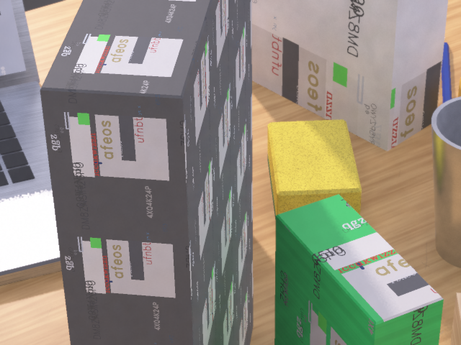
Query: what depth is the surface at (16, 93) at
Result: Around 39.3 in.
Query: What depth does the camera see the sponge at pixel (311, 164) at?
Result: Around 34.6 in.
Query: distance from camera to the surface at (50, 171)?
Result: Around 19.0 in.
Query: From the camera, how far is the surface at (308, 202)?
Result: Around 33.7 in.
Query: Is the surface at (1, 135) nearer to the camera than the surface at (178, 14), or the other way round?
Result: The surface at (178, 14).
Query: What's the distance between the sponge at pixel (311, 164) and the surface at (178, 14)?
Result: Around 15.2 in.
